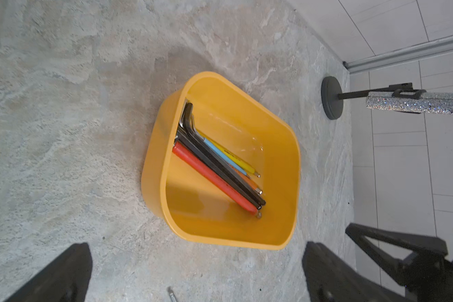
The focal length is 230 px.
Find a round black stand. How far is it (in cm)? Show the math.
Location: (332, 104)
Edge pixels: (329, 76), (334, 119)
Span in pixels = sqrt((334 - 329)^2 + (119 - 76)^2) = 43 px
True span: about 11.0 cm
Depth = focal length * true span / span in pixels = 230 * 11.0 / 43 = 58.8 cm
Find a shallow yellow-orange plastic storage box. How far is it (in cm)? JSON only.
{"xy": [184, 199], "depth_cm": 28.5}
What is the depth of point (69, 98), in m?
0.213
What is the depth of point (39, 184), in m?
0.193
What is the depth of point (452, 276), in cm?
21.5
